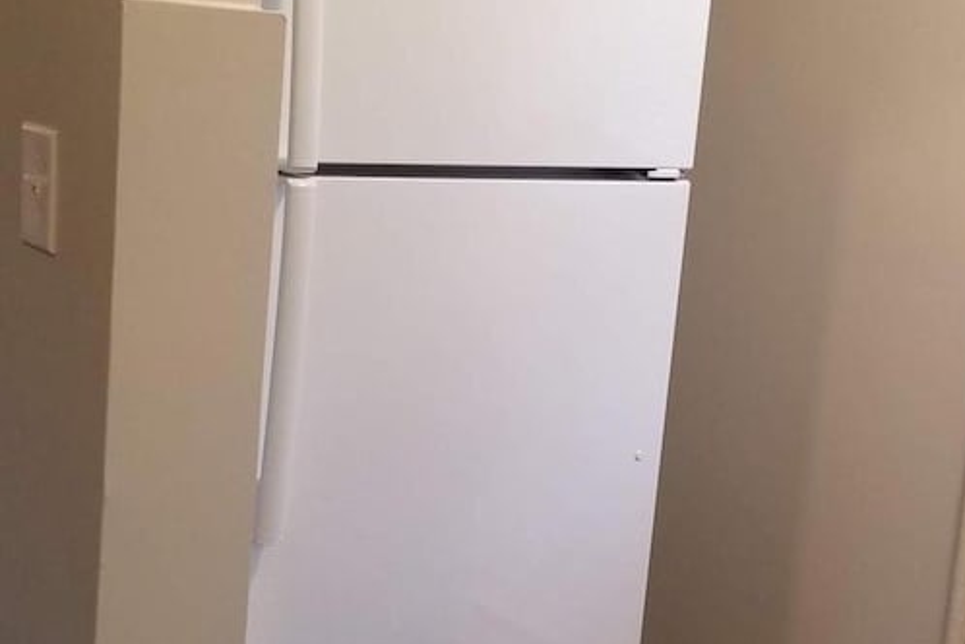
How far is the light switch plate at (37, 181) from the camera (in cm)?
173.5
